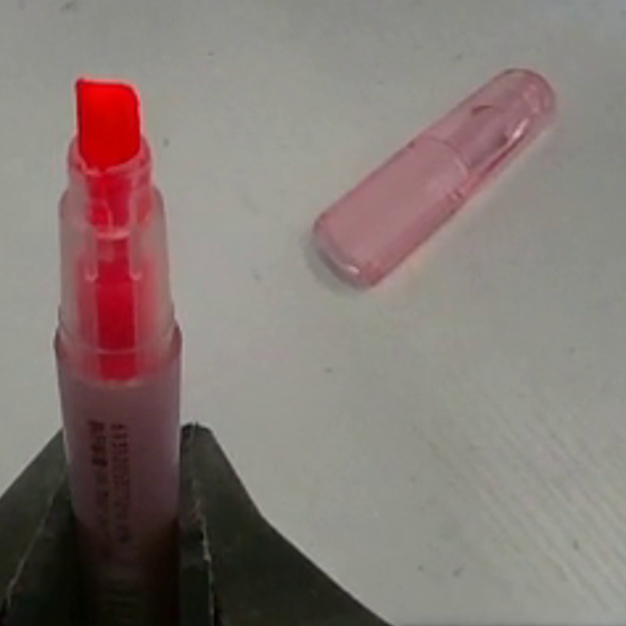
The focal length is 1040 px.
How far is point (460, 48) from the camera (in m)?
0.334
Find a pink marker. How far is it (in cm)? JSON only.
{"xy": [389, 212], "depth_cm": 31.5}
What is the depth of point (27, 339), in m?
0.347
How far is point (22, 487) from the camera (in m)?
0.116
